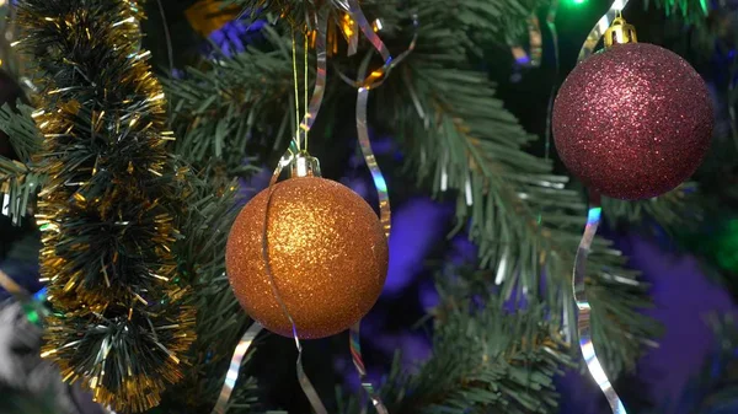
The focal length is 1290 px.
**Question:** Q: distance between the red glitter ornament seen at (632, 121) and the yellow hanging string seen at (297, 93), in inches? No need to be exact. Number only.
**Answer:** 5

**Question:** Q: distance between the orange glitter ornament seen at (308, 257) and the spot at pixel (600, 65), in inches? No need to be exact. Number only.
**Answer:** 5

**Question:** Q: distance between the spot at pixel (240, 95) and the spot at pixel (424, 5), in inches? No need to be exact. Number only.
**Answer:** 4

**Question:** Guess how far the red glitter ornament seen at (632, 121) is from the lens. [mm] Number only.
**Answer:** 467

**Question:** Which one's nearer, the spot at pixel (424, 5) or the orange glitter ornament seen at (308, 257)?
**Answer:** orange glitter ornament seen at (308, 257)

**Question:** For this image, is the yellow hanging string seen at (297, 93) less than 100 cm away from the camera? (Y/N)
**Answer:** Y

